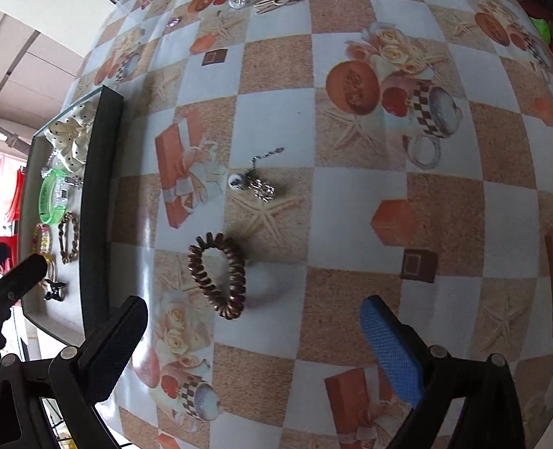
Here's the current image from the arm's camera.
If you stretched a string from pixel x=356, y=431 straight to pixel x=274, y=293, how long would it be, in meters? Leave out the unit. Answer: 0.133
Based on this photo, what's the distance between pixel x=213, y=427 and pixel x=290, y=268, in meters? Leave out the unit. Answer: 0.165
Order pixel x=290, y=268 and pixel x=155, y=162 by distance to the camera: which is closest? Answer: pixel x=290, y=268
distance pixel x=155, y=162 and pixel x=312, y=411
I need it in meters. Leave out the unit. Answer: 0.248
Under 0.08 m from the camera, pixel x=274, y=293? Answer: no
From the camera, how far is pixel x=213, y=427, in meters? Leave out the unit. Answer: 0.167
